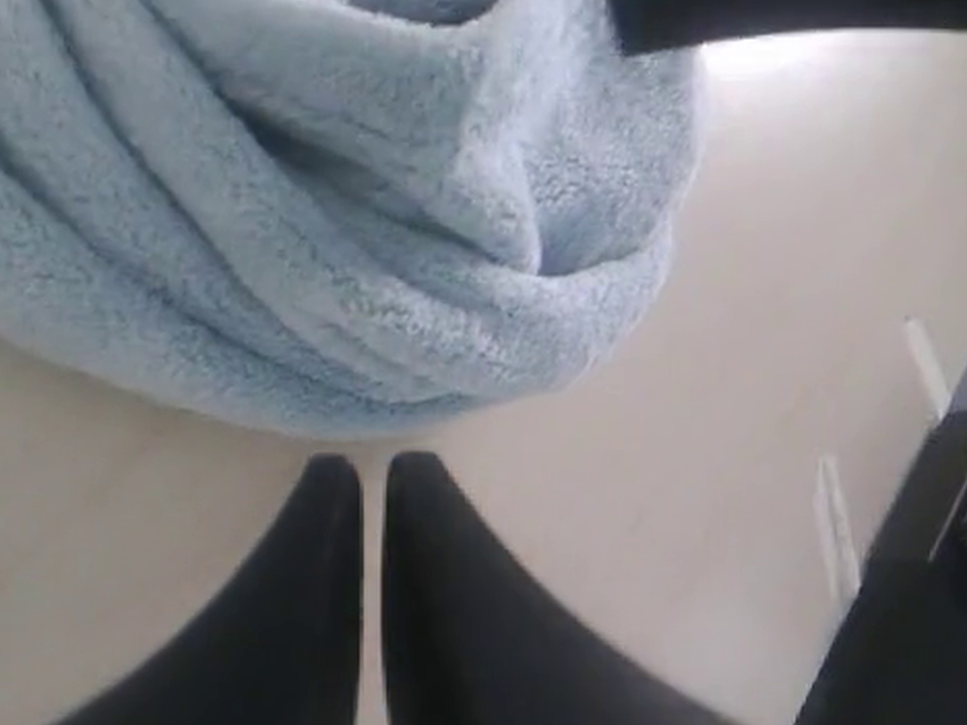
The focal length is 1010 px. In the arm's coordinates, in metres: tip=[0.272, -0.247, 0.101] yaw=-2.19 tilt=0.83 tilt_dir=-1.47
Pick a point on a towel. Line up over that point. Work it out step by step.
Towel: pixel (282, 143)
Spot straight below the gripper: (24, 527)
Offset right in the image ≈ 0.031 m
Offset up in the image ≈ 0.076 m
Image right, in the arm's axes = (cos(yaw), sin(yaw)) = (cos(-2.19), sin(-2.19)) = (-0.580, -0.814)
Image up, in the arm's axes = (-sin(yaw), cos(yaw)) = (0.814, -0.580)
Move = offset right · image right + offset up · image up = 0.031 · (-0.580, -0.814) + 0.076 · (0.814, -0.580) = (0.044, -0.069) m
Goal = tip + move = (0.272, -0.247) + (0.044, -0.069) = (0.316, -0.316) m
Distance to move = √(0.044² + (-0.069)²) = 0.082 m
Lined up before the move (within 0.02 m)? 0.082 ≥ 0.02, so no
